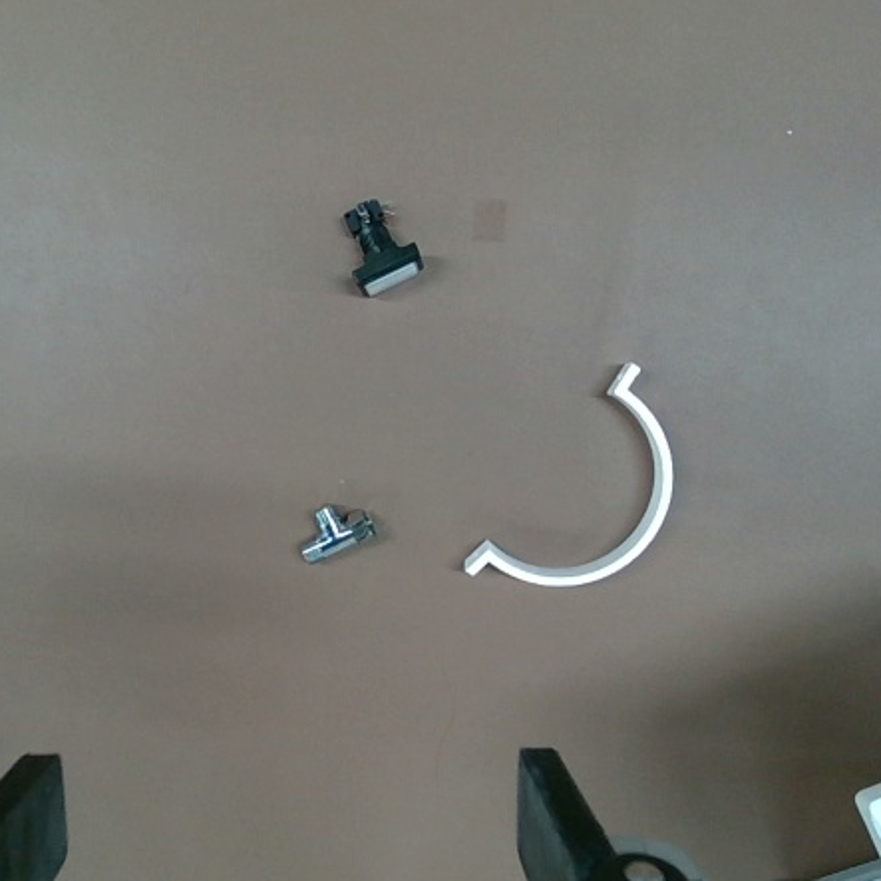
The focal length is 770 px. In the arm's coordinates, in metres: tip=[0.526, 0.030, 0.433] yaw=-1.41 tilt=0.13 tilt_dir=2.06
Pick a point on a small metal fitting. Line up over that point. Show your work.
Small metal fitting: pixel (341, 529)
Going straight down, the gripper lands at: (403, 484)
Offset right in the picture ~ -0.047 m
Offset up in the picture ~ -0.033 m
Picture right, in the arm's axes = (cos(yaw), sin(yaw)) = (cos(-1.41), sin(-1.41)) = (0.160, -0.987)
Picture up, in the arm's axes = (-sin(yaw), cos(yaw)) = (0.987, 0.160)
Move = offset right * picture right + offset up * picture up = -0.047 * (0.160, -0.987) + (-0.033) * (0.987, 0.160) = (-0.040, 0.041) m
Target = tip + move = (0.526, 0.030) + (-0.040, 0.041) = (0.486, 0.071) m
Distance to move = sqrt((-0.040)**2 + 0.041**2) = 0.057 m
Already lined up (within 0.02 m)? 0.057 >= 0.02, so no
